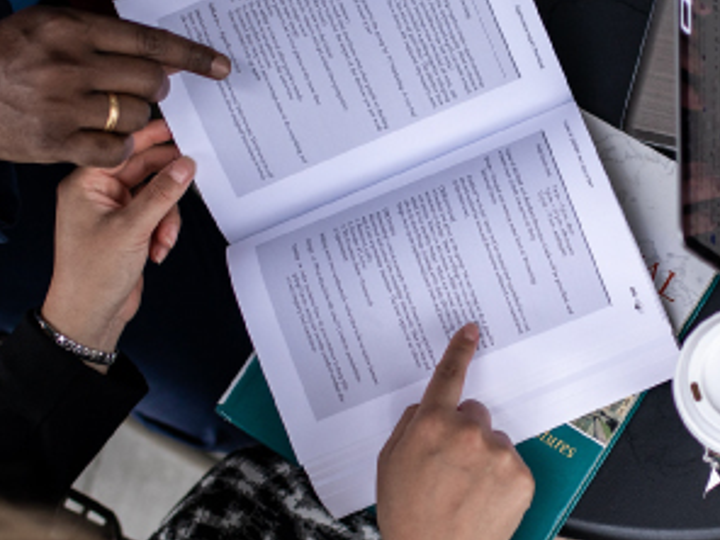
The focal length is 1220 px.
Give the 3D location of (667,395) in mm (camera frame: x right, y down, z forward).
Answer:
(262, 108, 1024)

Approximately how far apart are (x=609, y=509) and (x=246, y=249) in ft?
1.25

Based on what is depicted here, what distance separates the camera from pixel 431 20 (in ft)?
3.46

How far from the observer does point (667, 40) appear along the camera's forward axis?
1.02 meters

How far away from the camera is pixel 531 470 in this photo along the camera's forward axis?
103cm

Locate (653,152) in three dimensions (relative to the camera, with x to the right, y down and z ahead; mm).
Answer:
(255, -102, 1036)

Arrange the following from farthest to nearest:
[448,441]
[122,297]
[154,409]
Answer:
[154,409]
[122,297]
[448,441]

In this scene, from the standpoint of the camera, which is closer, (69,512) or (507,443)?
(507,443)

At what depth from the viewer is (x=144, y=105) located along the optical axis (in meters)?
1.08

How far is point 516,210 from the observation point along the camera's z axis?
102 cm

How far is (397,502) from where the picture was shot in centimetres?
100

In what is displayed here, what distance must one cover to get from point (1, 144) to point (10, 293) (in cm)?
32

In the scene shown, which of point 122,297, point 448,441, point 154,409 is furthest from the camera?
point 154,409

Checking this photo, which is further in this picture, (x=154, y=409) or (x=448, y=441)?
(x=154, y=409)

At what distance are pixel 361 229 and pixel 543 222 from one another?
158 mm

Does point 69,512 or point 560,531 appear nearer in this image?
point 560,531

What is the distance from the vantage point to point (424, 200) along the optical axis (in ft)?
3.44

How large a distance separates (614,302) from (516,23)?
0.26 metres

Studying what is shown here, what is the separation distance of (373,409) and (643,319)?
0.24 m

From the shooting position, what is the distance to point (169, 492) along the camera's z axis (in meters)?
1.94

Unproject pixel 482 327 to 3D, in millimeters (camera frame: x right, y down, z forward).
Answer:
(104, 48, 1025)

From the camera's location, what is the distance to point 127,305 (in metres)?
1.18

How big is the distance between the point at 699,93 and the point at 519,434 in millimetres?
333
